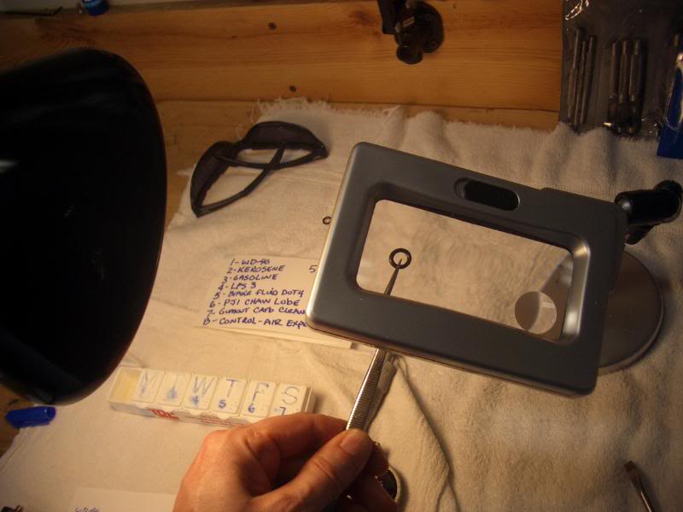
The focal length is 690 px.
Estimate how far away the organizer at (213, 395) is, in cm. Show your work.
Opposite edges: (109, 389), (310, 411)
Actual span across the view ≈ 14.4 cm
Span in the image = √((310 − 109)² + (411 − 389)²) = 202 px
Distance = focal length × actual span / span in the image = 690 × 14.4 / 202 = 49.2 cm
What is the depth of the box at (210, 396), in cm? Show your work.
Opposite edges: (110, 388), (311, 410)
Actual span across the view ≈ 14.5 cm
Span in the image = √((311 − 110)² + (410 − 388)²) = 202 px
Distance = focal length × actual span / span in the image = 690 × 14.5 / 202 = 49.5 cm
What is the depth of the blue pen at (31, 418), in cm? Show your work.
Opposite edges: (5, 419), (56, 413)
Actual span across the view ≈ 3.8 cm
Span in the image = √((56 − 5)² + (419 − 413)²) = 51 px
Distance = focal length × actual span / span in the image = 690 × 3.8 / 51 = 51.4 cm
